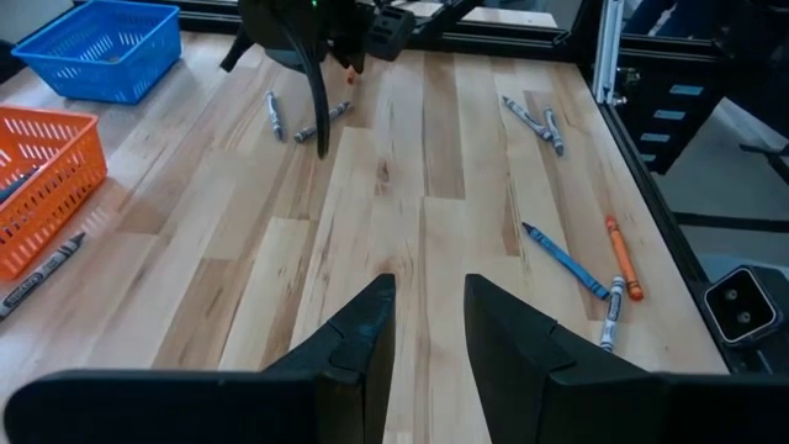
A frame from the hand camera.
In the photo, compared with the grey crayon at (69, 247), is the orange basket at (51, 141) down or up?
[a] up
[b] down
[a]

Is the orange basket at (51, 141) positioned on the right or on the left of the small blue crayon at (589, 283), as seen in the image?
[a] right
[b] left
[b]

For the grey crayon at (69, 247) to end up at the small blue crayon at (589, 283), does it shift right or left?
[a] right
[b] left
[a]

When the small blue crayon at (589, 283) is moved to the orange basket at (51, 141), is the motion up or down in the image?
[a] up
[b] down
[a]

